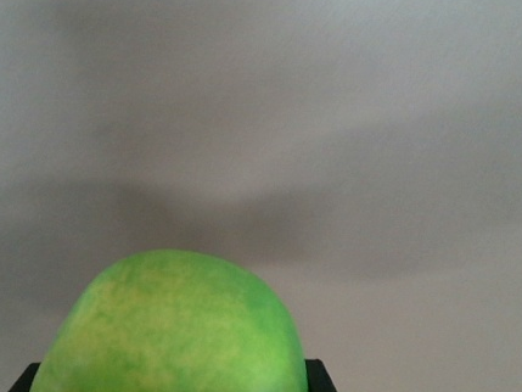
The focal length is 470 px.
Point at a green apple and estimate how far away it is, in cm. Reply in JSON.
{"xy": [170, 384], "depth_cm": 10.1}
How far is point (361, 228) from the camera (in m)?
0.225
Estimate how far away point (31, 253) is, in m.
0.243
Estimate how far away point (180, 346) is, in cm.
10.4
